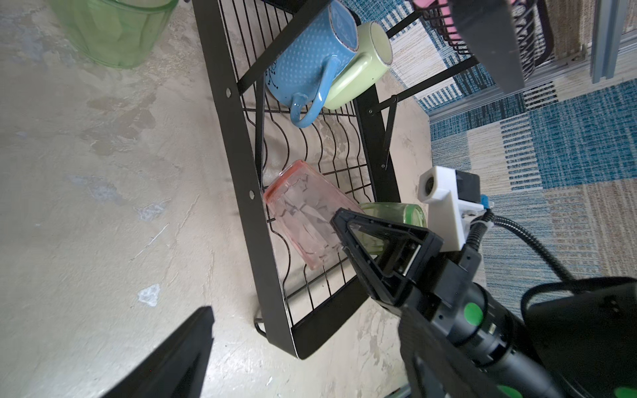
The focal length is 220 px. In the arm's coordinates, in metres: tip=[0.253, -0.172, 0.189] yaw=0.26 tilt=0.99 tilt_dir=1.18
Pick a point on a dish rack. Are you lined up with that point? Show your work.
Dish rack: at (239, 145)
Where the gripper would land if it went straight down: (187, 284)
Offset right in the image ≈ 0.017 m
Offset up in the image ≈ 0.127 m
Image right, in the arm's axes = (cos(yaw), sin(yaw)) = (cos(0.26), sin(0.26)) = (0.966, 0.257)
Image up, in the arm's axes = (-sin(yaw), cos(yaw)) = (-0.257, 0.966)
Move = offset right × image right + offset up × image up = 0.017 × (0.966, 0.257) + 0.127 × (-0.257, 0.966) = (-0.016, 0.127) m
Target = tip + move = (0.253, -0.172) + (-0.016, 0.127) = (0.237, -0.045) m
Length of the move = √((-0.016)² + 0.127²) = 0.128 m
Lined up (within 0.02 m)? 0.128 ≥ 0.02, so no
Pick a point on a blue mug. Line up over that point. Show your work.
Blue mug: at (311, 58)
Where the gripper would land if it went straight down: (187, 284)
Offset right in the image ≈ 0.066 m
Offset up in the image ≈ 0.220 m
Image right, in the arm's axes = (cos(yaw), sin(yaw)) = (cos(0.26), sin(0.26)) = (0.966, 0.257)
Image up, in the arm's axes = (-sin(yaw), cos(yaw)) = (-0.257, 0.966)
Move = offset right × image right + offset up × image up = 0.066 × (0.966, 0.257) + 0.220 × (-0.257, 0.966) = (0.007, 0.229) m
Target = tip + move = (0.253, -0.172) + (0.007, 0.229) = (0.260, 0.057) m
Length of the move = √(0.007² + 0.229²) = 0.229 m
Lined up before moving (within 0.02 m)? 0.229 ≥ 0.02, so no
